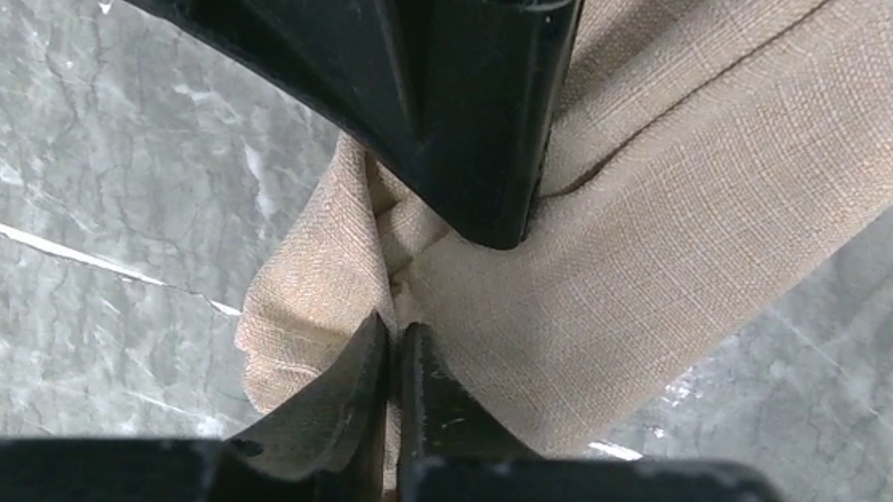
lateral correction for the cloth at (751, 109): Right
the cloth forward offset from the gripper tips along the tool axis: 2 centimeters
